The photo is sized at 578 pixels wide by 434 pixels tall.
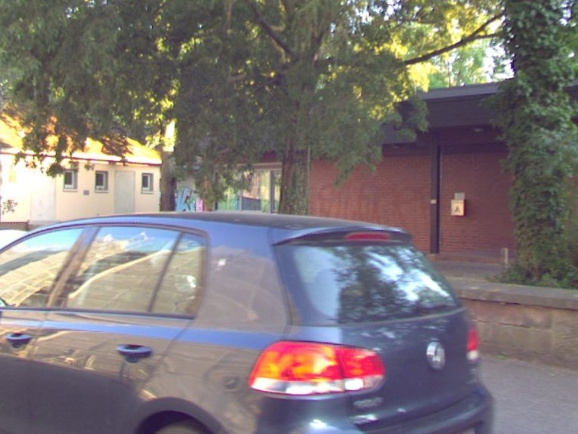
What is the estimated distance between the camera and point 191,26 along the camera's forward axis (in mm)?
10716

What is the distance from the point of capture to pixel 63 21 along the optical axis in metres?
8.62

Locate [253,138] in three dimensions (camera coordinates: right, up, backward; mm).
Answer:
(-551, 1174, -11485)

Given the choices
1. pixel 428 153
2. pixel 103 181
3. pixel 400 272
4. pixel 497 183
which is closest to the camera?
pixel 400 272

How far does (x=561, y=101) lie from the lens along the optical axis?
10825 millimetres

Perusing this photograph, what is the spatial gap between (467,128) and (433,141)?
1109 mm

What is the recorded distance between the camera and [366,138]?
31.7 ft

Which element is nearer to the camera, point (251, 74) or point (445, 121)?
point (251, 74)

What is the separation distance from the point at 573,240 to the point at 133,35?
6.61 meters

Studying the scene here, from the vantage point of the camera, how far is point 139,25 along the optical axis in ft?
33.1

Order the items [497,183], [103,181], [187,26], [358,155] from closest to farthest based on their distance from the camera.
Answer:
[358,155] → [187,26] → [497,183] → [103,181]

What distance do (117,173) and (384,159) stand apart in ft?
81.5

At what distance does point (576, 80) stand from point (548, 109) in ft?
1.88

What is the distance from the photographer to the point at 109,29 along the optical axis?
8768 millimetres

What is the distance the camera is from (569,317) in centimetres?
659

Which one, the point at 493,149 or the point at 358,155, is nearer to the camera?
the point at 358,155

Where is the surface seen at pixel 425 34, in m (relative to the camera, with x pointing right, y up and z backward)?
(3.61, 4.73, -20.11)

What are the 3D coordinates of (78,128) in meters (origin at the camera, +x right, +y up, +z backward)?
(-4.02, 1.65, -14.13)

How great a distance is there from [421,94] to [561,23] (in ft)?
11.9

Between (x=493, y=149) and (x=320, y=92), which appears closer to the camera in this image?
(x=320, y=92)

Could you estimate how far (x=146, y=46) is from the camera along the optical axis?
1052cm

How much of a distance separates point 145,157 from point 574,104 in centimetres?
2500

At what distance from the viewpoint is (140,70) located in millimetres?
10334
